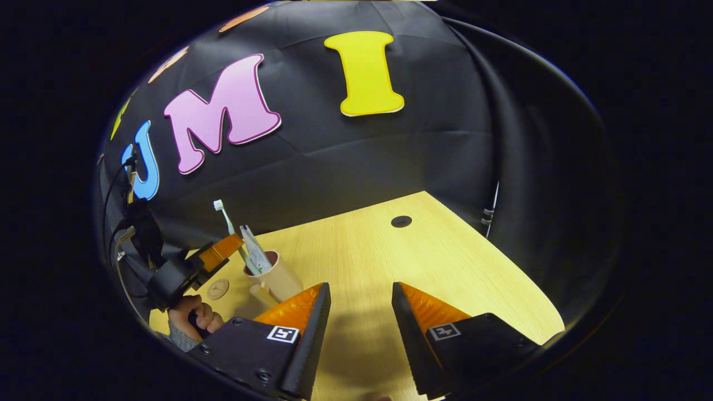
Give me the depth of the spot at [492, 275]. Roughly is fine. roughly 22 cm
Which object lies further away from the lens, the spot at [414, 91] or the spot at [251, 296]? the spot at [414, 91]
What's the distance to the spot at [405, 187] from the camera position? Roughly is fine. roughly 56 cm
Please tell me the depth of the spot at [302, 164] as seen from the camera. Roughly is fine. roughly 45 cm
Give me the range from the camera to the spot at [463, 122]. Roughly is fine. roughly 41 cm
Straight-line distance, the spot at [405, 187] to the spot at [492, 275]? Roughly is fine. roughly 40 cm
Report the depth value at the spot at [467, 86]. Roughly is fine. roughly 34 cm
